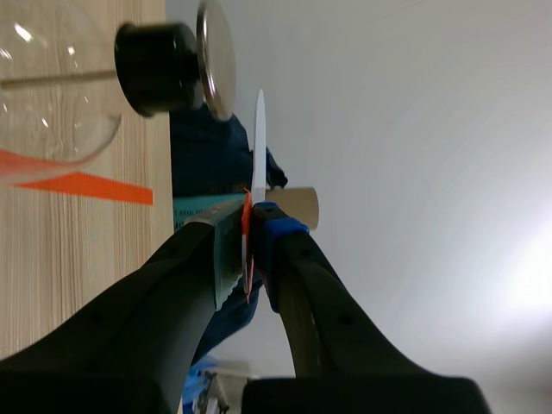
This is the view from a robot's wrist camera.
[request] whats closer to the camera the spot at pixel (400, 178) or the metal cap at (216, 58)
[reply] The metal cap at (216, 58) is closest.
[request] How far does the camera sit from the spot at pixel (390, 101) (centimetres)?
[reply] Depth: 89.1cm.
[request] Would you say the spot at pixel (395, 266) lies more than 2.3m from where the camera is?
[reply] no
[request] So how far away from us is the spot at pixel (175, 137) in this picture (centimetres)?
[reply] I'd estimate 52.7cm.
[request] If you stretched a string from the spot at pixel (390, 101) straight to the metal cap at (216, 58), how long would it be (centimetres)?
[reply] roughly 85.2cm
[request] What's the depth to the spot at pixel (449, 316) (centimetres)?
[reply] The depth is 157.5cm.
